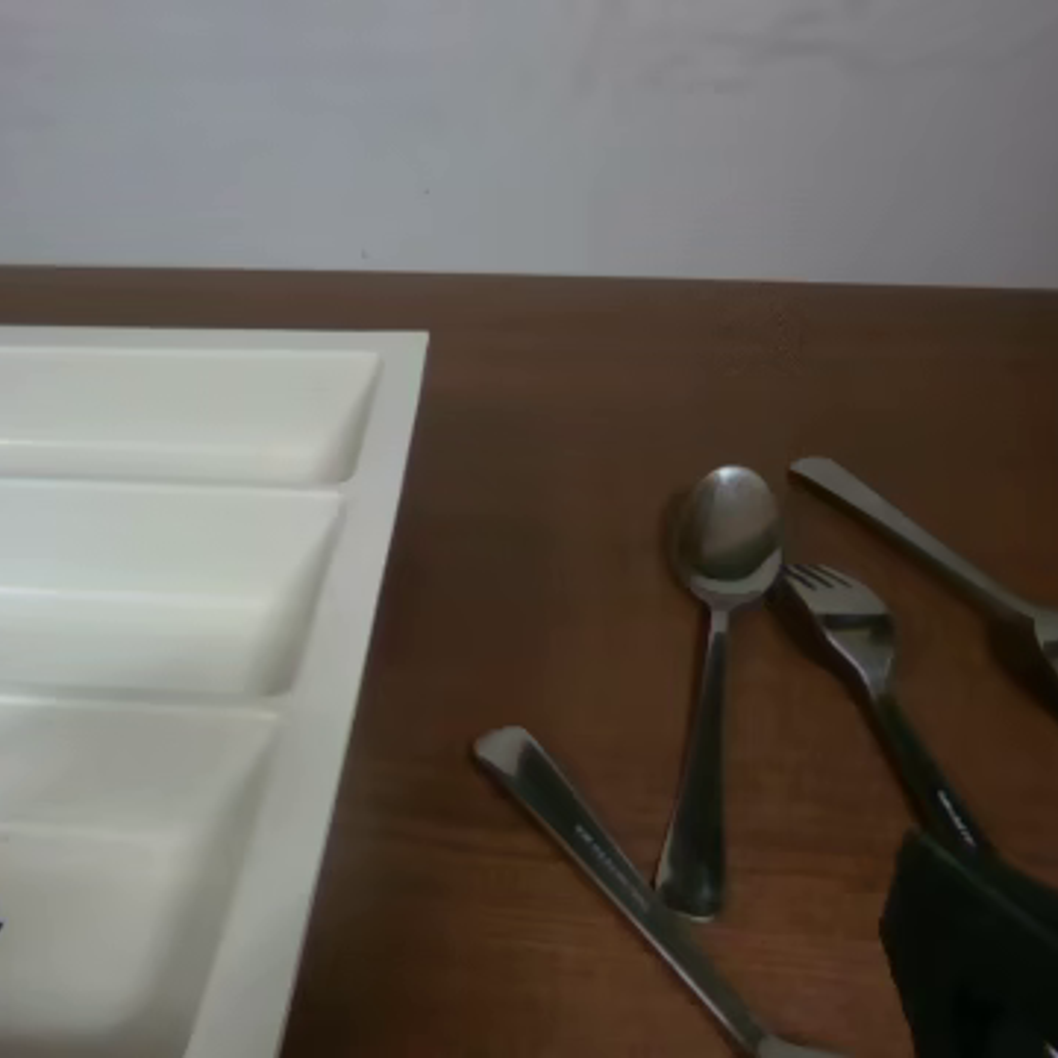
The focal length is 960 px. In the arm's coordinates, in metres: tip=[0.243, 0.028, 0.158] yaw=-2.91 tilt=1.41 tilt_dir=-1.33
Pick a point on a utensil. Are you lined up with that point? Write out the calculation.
Utensil: pixel (512, 759)
Going straight down, the gripper lands: below the image
Error right in the image ≈ 0.014 m
Error up in the image ≈ 0.160 m
Image right, in the arm's axes = (cos(yaw), sin(yaw)) = (cos(-2.91), sin(-2.91)) = (-0.973, -0.230)
Image up, in the arm's axes = (-sin(yaw), cos(yaw)) = (0.230, -0.973)
Move = error right × image right + error up × image up = 0.014 × (-0.973, -0.230) + 0.160 × (0.230, -0.973) = (0.023, -0.159) m
Target = tip + move = (0.243, 0.028) + (0.023, -0.159) = (0.266, -0.131) m
Length of the move = √(0.023² + (-0.159)²) = 0.161 m
Lined up (within 0.02 m)? 0.161 ≥ 0.02, so no
